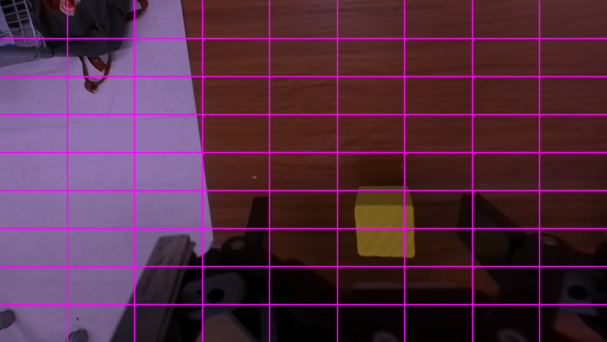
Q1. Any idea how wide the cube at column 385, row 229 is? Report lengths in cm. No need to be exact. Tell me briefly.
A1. I'd put it at 3 centimetres.

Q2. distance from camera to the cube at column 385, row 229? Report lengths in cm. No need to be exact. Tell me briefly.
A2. Looks like 18 centimetres.

